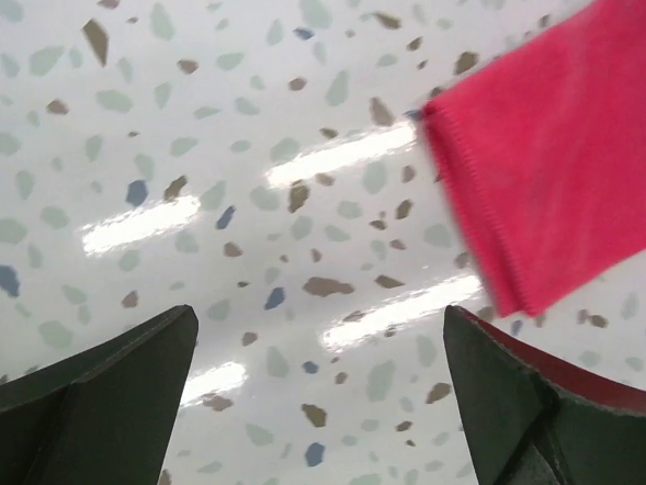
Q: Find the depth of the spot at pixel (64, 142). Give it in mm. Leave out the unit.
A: 254
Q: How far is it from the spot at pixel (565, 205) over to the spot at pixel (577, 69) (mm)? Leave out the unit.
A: 84
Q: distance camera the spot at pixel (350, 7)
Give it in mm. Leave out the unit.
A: 266
